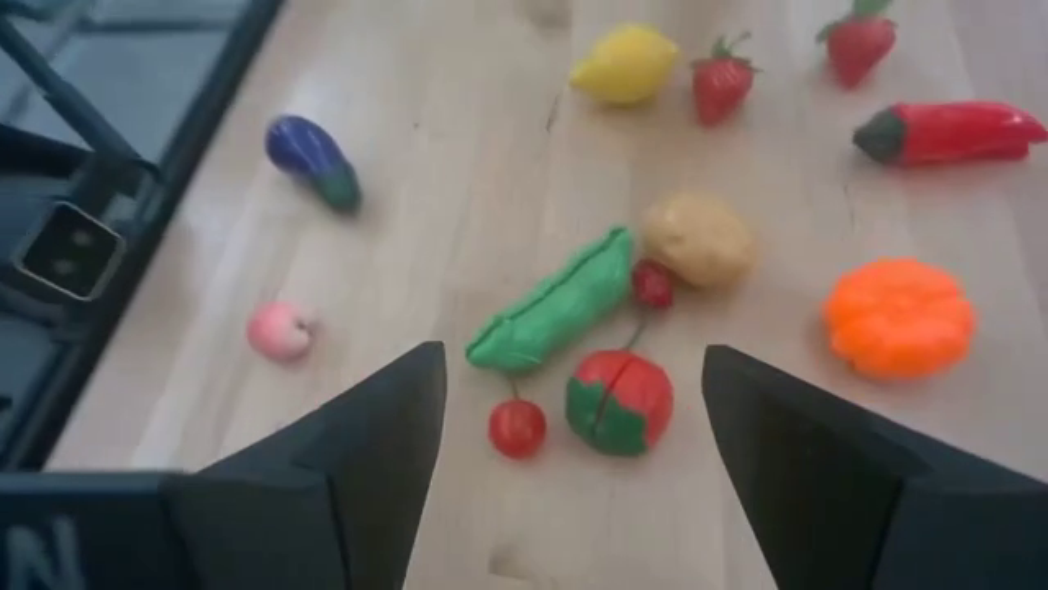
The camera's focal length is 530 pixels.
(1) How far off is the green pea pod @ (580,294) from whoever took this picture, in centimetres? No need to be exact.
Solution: 24 centimetres or so.
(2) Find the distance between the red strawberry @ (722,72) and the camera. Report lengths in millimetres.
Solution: The red strawberry @ (722,72) sits about 295 millimetres away.
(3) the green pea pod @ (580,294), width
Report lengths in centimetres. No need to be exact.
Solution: Just about 3 centimetres.
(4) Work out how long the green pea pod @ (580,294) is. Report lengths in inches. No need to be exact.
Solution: Probably 3 inches.
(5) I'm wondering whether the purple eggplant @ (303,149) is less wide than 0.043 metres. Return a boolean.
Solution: True
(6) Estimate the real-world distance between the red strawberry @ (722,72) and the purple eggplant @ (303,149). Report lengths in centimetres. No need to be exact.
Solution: About 24 centimetres, straight-line.
